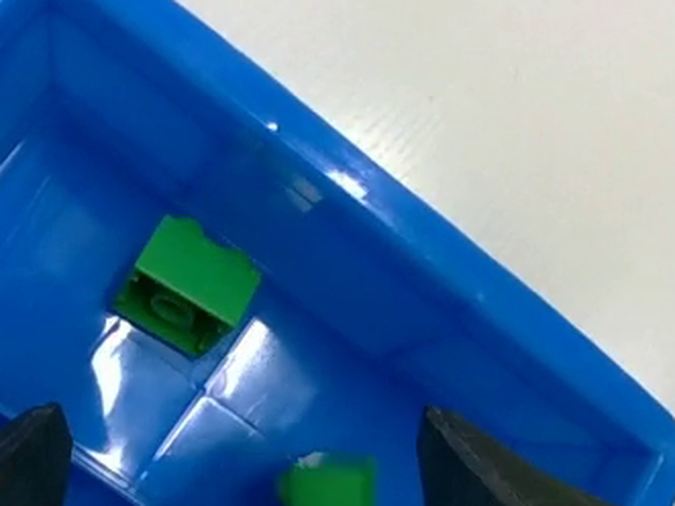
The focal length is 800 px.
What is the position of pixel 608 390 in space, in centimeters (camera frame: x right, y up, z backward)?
(6.4, -3.3, -19.2)

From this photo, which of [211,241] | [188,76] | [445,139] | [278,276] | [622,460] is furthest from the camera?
[445,139]

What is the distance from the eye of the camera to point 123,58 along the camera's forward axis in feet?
0.607

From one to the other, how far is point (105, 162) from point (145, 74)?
62mm

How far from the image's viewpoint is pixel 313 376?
9.87 inches

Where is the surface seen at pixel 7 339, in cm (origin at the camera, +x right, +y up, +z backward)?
(-9.5, -2.5, -22.2)

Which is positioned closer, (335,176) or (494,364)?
(335,176)

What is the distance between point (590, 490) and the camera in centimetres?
20.3

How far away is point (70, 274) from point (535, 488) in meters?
0.169

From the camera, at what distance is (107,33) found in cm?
18.0

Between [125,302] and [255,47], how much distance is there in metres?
0.097

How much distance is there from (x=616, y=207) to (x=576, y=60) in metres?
0.056

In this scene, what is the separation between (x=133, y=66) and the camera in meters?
0.186

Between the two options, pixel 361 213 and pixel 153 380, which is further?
pixel 153 380

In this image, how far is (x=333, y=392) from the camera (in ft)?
0.826

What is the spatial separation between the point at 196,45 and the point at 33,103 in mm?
71

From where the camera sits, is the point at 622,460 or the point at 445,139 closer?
the point at 622,460

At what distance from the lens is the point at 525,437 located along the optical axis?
9.26 inches

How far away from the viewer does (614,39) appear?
315 millimetres

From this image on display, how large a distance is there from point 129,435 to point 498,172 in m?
0.155

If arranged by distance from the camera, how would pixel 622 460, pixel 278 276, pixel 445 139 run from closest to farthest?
pixel 622 460 < pixel 278 276 < pixel 445 139

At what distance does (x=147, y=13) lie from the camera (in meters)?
0.173

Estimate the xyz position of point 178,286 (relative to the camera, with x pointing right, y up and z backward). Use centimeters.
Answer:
(-4.2, -0.9, -21.1)
